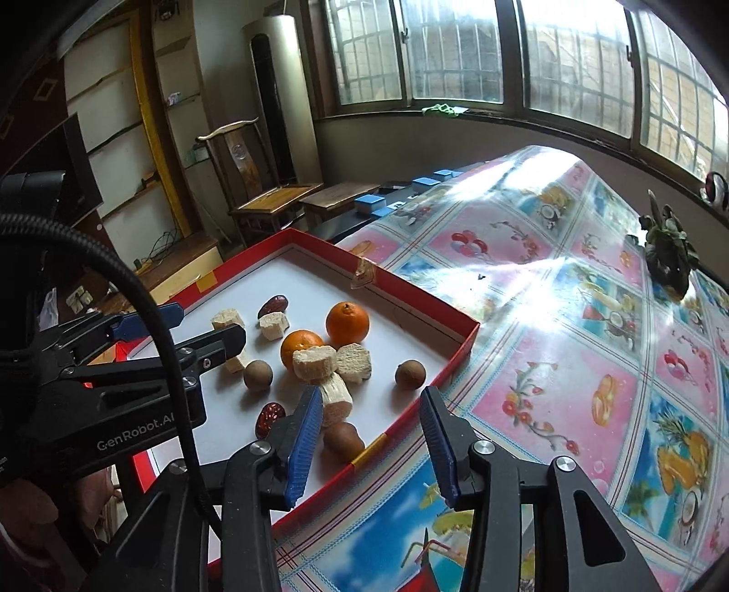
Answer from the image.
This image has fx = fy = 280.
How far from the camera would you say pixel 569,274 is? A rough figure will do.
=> 27 cm
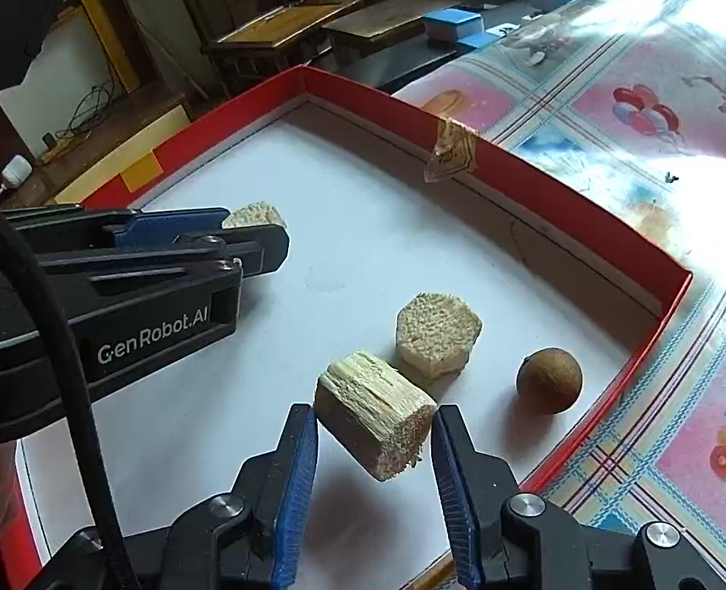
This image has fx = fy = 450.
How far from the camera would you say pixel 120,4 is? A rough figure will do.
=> 133 cm
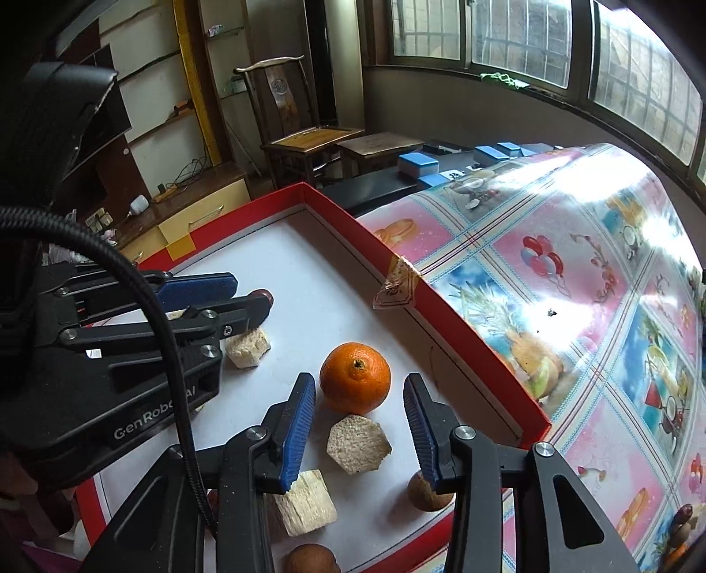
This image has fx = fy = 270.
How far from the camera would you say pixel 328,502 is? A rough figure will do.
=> 9 cm
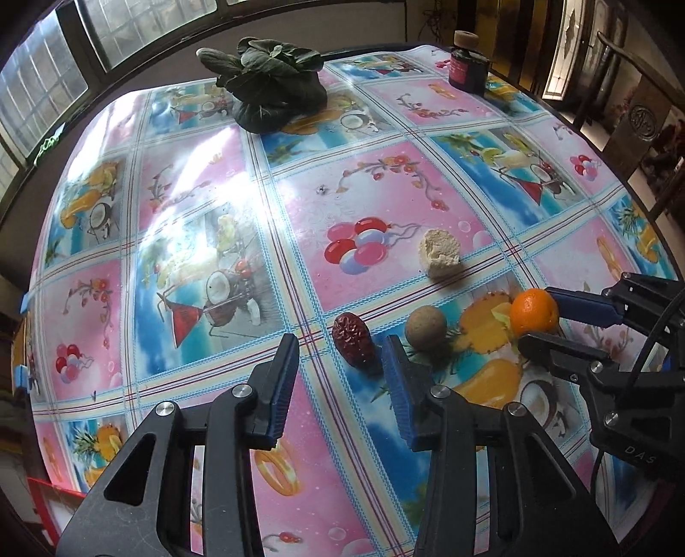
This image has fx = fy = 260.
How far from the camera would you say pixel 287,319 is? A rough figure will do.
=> 15 cm
